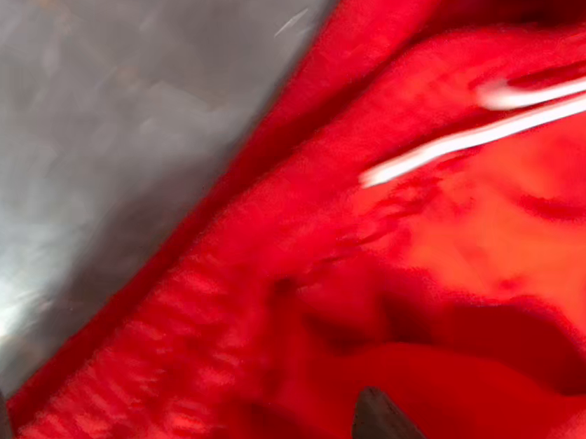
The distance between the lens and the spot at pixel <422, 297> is 20.7 cm.
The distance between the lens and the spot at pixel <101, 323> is 15.8 cm.
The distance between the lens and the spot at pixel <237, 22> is 16.1 cm.
